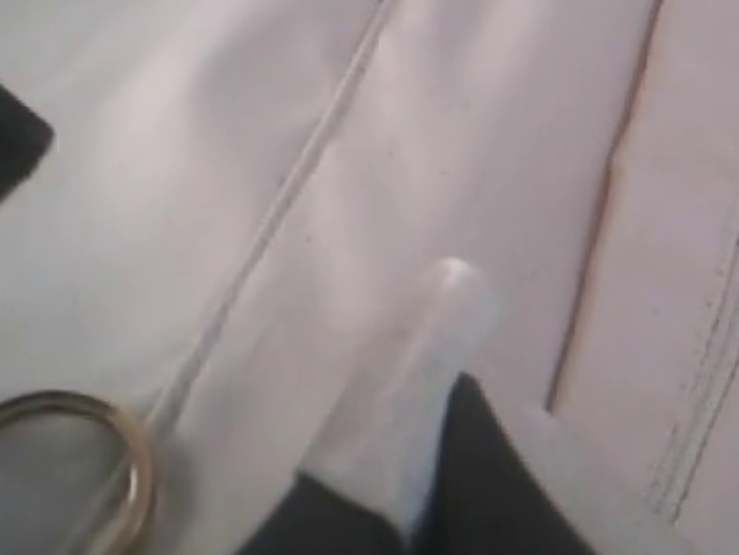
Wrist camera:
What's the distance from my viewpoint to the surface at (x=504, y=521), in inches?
3.4 in
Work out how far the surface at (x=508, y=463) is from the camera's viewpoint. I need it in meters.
0.093 m
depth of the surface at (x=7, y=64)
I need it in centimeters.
22.8 cm
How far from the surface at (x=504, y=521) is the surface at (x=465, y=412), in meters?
0.020 m
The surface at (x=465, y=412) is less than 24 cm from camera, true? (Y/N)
Y
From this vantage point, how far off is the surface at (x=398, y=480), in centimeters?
9.3 cm
